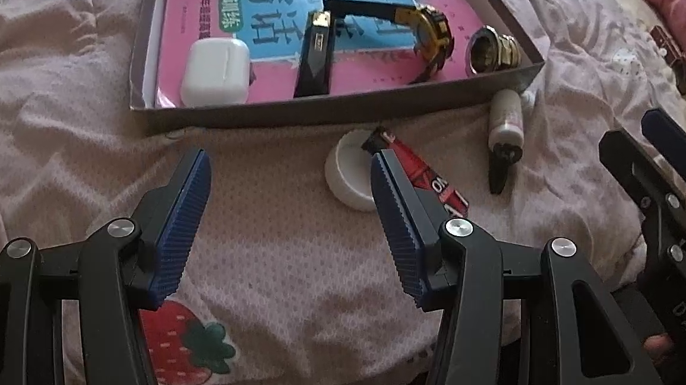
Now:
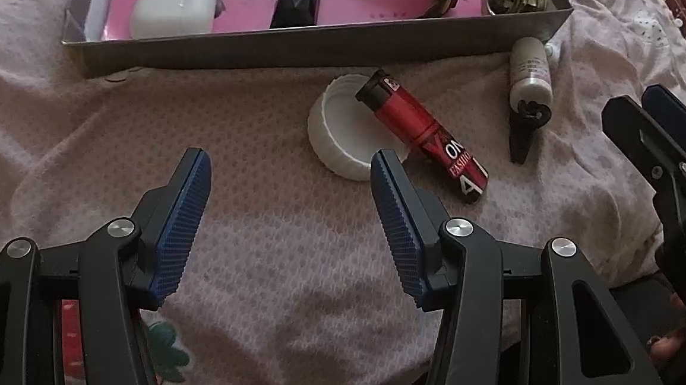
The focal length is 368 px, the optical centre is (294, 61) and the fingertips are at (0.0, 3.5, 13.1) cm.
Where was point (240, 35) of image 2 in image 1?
[271, 103]
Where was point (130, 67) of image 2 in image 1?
[184, 127]
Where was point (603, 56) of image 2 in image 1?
[577, 98]
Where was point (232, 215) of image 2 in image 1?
[269, 239]
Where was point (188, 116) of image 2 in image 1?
[230, 165]
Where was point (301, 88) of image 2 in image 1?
[318, 142]
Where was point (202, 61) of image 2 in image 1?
[241, 122]
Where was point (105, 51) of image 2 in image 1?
[165, 116]
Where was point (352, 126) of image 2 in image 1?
[359, 169]
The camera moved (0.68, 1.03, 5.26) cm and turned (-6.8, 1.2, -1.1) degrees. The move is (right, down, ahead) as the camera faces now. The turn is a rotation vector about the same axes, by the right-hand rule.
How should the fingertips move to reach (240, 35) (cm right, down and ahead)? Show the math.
Match in image 1: (271, 103)
Lens distortion: small
With the camera's turn undone = (271, 103) rotated by (6.8, -1.2, 1.1) degrees = (263, 59)
Disparity in y = 59 - 35 = 24 px
Pixels from centre = 59 - 61 = -2 px
Depth = (focal length × move down - pixels from centre × move ahead) / disparity = (368 × 1.03 - (-2) × 5.26) / 24 = (379.04 - (-10.52)) / 24 = 389.56 / 24 = 16.2 cm
Right of the camera = (x - centre x) × depth / focal length = (240 - 294) × 16.2 / 368 = -2.4 cm
Down from the camera = (y - centre y) × depth / focal length = (35 - 61) × 16.2 / 368 = -1.1 cm
From the fingertips = (right, down, depth) - fingertips = (-2.4, -1.1, 16.2) - (0.0, 3.5, 13.1) = (-2.4, -4.6, 3.1) cm
Between the fingers? no
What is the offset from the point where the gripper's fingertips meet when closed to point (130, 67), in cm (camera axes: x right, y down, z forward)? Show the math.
Match in image 1: (184, 127)
Lens distortion: too large to triangulate
Estimated depth ≈ 16.1 cm
Right of the camera ≈ -7.7 cm
Down from the camera ≈ 0.3 cm
From the fingertips = (right, down, depth) - fingertips = (-7.7, 0.3, 16.1) - (0.0, 3.5, 13.1) = (-7.7, -3.2, 3.0) cm
Between the fingers? no
